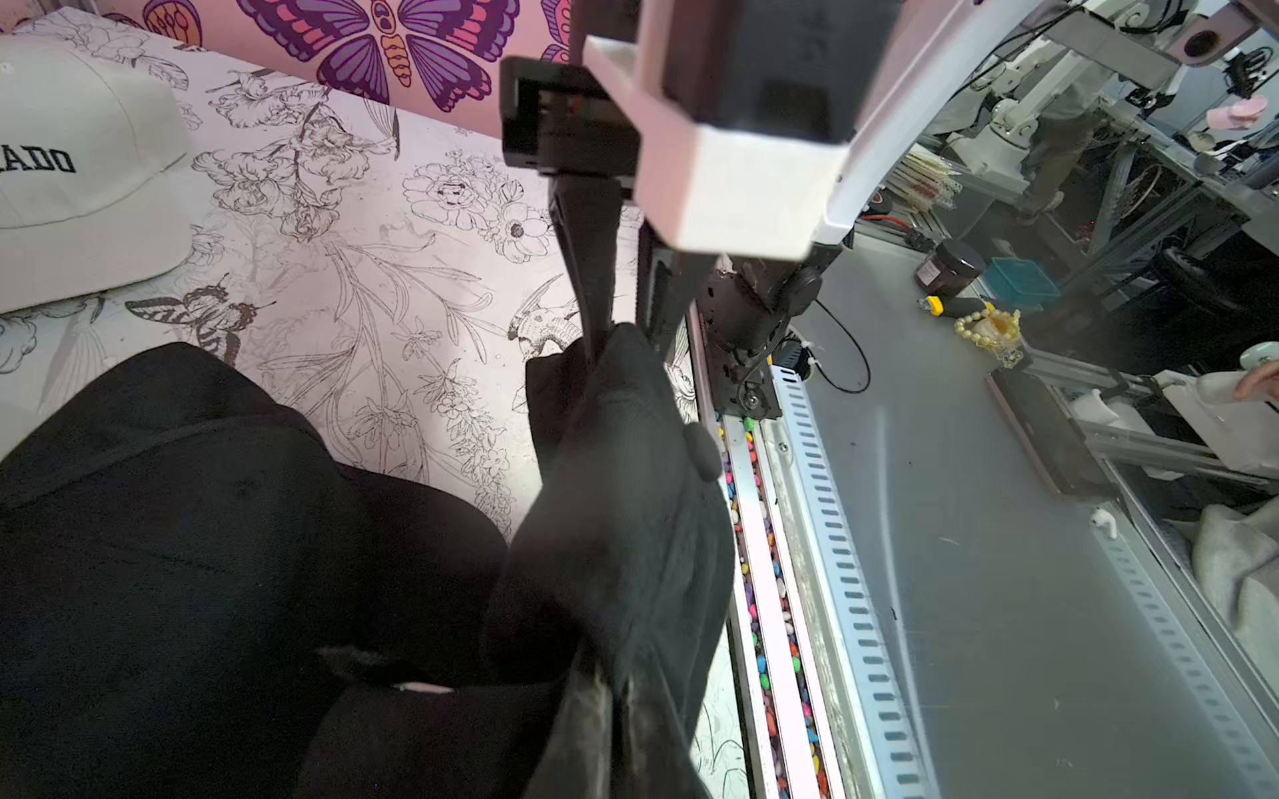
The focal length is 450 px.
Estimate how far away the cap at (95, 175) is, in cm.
31.6
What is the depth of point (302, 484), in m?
0.214
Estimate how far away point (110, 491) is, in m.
0.168
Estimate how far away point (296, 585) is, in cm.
20.0
